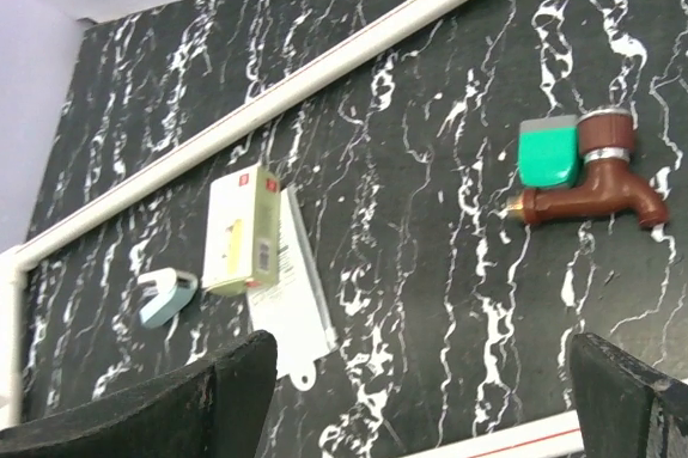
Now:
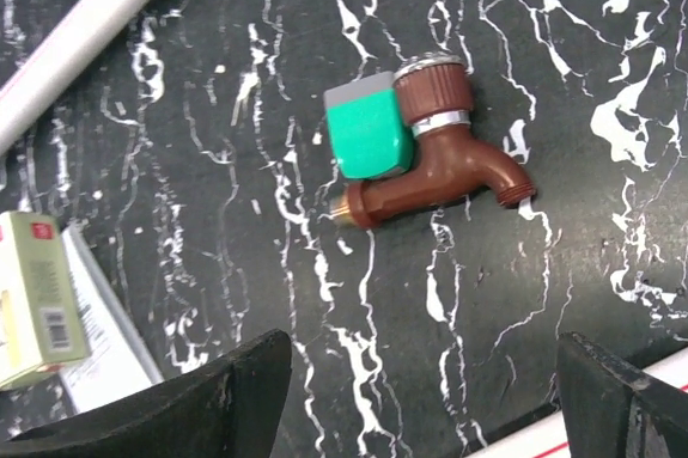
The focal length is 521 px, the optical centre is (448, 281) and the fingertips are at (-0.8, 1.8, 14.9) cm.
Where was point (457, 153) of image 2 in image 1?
[615, 179]
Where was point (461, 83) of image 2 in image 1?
[629, 131]
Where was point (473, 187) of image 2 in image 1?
[621, 207]
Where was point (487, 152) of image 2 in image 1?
[638, 183]
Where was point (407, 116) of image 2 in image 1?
[582, 147]
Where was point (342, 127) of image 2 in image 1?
[528, 148]
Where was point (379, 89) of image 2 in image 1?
[564, 126]
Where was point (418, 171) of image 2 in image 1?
[580, 188]
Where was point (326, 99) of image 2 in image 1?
[520, 127]
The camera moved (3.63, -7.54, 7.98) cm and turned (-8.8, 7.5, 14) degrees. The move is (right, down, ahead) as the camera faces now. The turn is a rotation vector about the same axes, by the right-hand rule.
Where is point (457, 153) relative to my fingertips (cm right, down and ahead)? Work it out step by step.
Same point in image 1: (615, 179)
Lens distortion: small
With the camera's turn undone = (615, 179) rotated by (8.8, -7.5, -14) degrees = (509, 67)
Disparity in y = 67 - 153 = -86 px
Pixels from centre = 67 - 281 = -214 px
Depth = (focal length * move down - pixels from centre * move ahead) / disparity = (521 * (-7.54) - (-214) * 7.98) / (-86) = (-3928.34 - (-1707.72)) / (-86) = -2220.62 / (-86) = 25.8 cm
Right of the camera = (x - centre x) * depth / focal length = (457 - 448) * 25.8 / 521 = 0.4 cm
Down from the camera = (y - centre y) * depth / focal length = (153 - 281) * 25.8 / 521 = -6.3 cm
From the fingertips = (right, down, depth) - fingertips = (0.4, -6.3, 25.8) - (-0.8, 1.8, 14.9) = (1.2, -8.1, 10.9) cm
Between the fingers? no
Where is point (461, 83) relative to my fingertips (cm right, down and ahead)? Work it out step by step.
Same point in image 1: (629, 131)
Lens distortion: small
With the camera's turn undone = (629, 131) rotated by (8.8, -7.5, -14) degrees = (513, 13)
Disparity in y = 13 - 83 = -70 px
Pixels from centre = 13 - 281 = -268 px
Depth = (focal length * move down - pixels from centre * move ahead) / disparity = (521 * (-7.54) - (-268) * 7.98) / (-70) = (-3928.34 - (-2138.64)) / (-70) = -1789.7 / (-70) = 25.6 cm
Right of the camera = (x - centre x) * depth / focal length = (461 - 448) * 25.6 / 521 = 0.6 cm
Down from the camera = (y - centre y) * depth / focal length = (83 - 281) * 25.6 / 521 = -9.7 cm
From the fingertips = (right, down, depth) - fingertips = (0.6, -9.7, 25.6) - (-0.8, 1.8, 14.9) = (1.4, -11.5, 10.7) cm
Between the fingers? no
